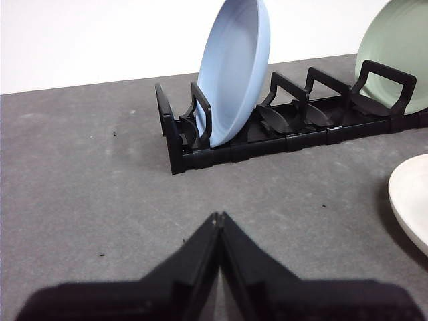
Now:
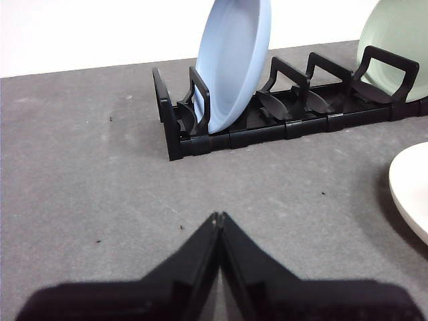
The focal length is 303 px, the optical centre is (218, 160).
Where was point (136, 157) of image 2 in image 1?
[139, 171]
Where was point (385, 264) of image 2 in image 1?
[386, 276]
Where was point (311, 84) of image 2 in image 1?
[311, 98]
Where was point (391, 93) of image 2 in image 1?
[390, 106]
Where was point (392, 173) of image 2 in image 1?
[391, 185]
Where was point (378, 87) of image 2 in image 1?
[377, 100]
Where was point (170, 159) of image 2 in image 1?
[173, 173]
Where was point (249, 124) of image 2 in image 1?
[250, 138]
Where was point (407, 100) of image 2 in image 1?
[406, 113]
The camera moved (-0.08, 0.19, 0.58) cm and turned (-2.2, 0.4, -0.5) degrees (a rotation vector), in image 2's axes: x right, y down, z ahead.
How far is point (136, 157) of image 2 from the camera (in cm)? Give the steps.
Match in image 1: (139, 171)
Lens distortion: small
Without the rotation = (139, 171) rotated by (2.2, -0.4, 0.5) degrees = (137, 159)
Parallax in y = 159 − 157 = 2 px, too small to triangulate
Estimated depth ≈ 37.7 cm
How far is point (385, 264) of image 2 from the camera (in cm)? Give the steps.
Match in image 1: (386, 276)
Lens distortion: small
Without the rotation = (386, 276) rotated by (2.2, -0.4, 0.5) degrees = (380, 264)
Parallax in x = 380 − 385 = -5 px, too small to triangulate
Estimated depth ≈ 24.2 cm
